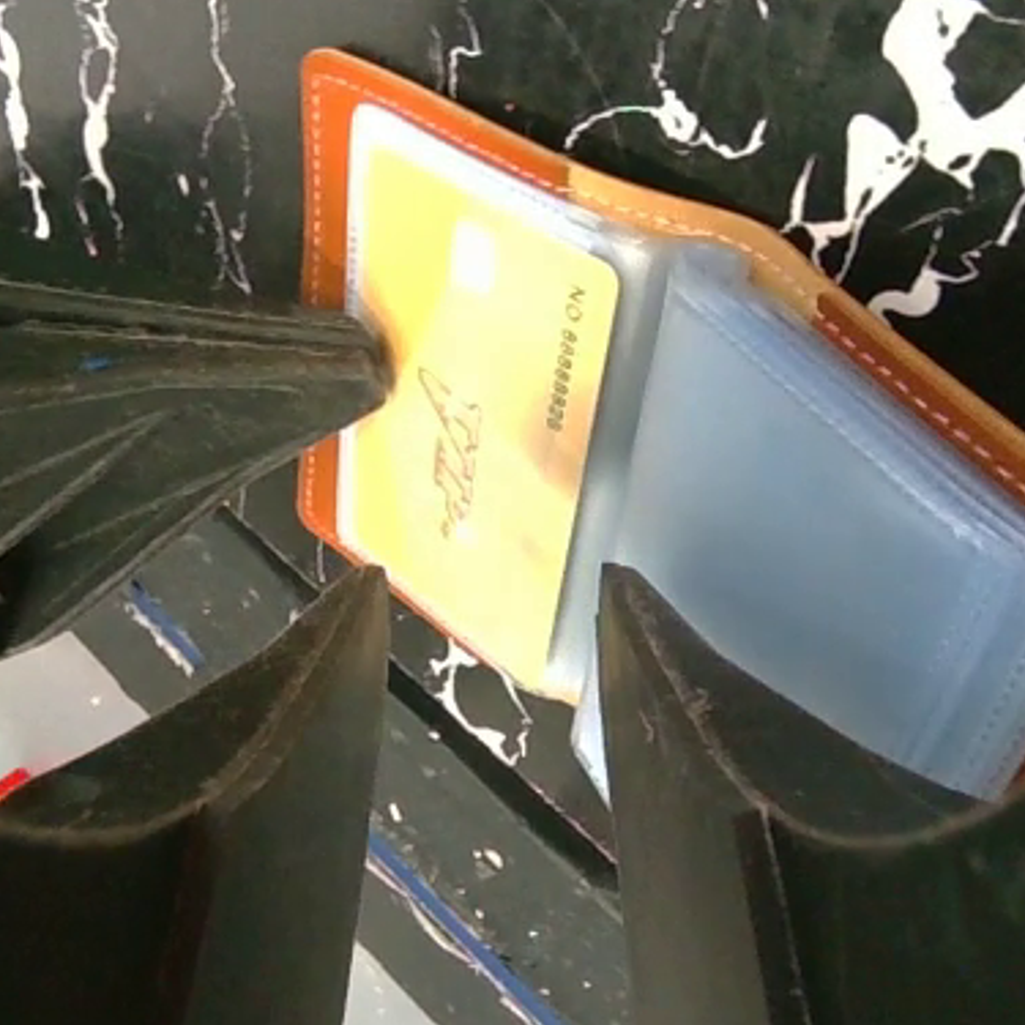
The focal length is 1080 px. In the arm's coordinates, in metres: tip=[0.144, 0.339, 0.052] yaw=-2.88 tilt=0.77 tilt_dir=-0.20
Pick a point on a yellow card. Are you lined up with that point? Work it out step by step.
Yellow card: at (490, 310)
Spot straight below the gripper: (600, 514)
Gap right in the picture ≈ -0.023 m
Gap up in the picture ≈ 0.027 m
Picture right, in the arm's axes = (cos(yaw), sin(yaw)) = (cos(-2.88), sin(-2.88)) = (-0.966, -0.259)
Picture up, in the arm's axes = (-sin(yaw), cos(yaw)) = (0.259, -0.966)
Move = gap right * picture right + gap up * picture up = -0.023 * (-0.966, -0.259) + 0.027 * (0.259, -0.966) = (0.029, -0.020) m
New position = tip + move = (0.144, 0.339) + (0.029, -0.020) = (0.173, 0.319) m
Length of the move = sqrt(0.029^2 + (-0.020)^2) = 0.035 m
Lined up (within 0.02 m)? 0.035 >= 0.02, so no
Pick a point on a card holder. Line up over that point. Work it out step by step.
Card holder: at (1020, 632)
Spot straight below the gripper: (600, 514)
Gap right in the picture ≈ 0.064 m
Gap up in the picture ≈ 0.022 m (measured parallel to the ground, though from here the point appears below the landing spot)
Picture right, in the arm's axes = (cos(yaw), sin(yaw)) = (cos(-2.88), sin(-2.88)) = (-0.966, -0.259)
Picture up, in the arm's axes = (-sin(yaw), cos(yaw)) = (0.259, -0.966)
Move = gap right * picture right + gap up * picture up = 0.064 * (-0.966, -0.259) + 0.022 * (0.259, -0.966) = (-0.056, -0.038) m
New position = tip + move = (0.144, 0.339) + (-0.056, -0.038) = (0.088, 0.301) m
Length of the move = sqrt((-0.056)^2 + (-0.038)^2) = 0.068 m
Lined up before moving (within 0.02 m)? 0.068 >= 0.02, so no
